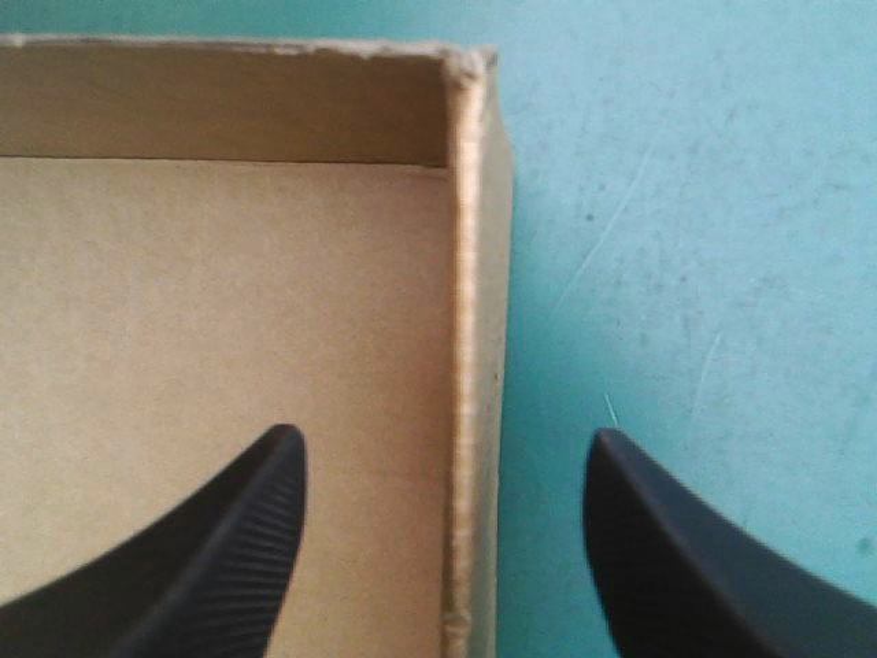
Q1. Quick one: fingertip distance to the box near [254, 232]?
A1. about 11.5 centimetres

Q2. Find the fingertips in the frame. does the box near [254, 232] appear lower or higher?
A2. higher

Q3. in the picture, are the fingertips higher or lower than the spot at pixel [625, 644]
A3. higher

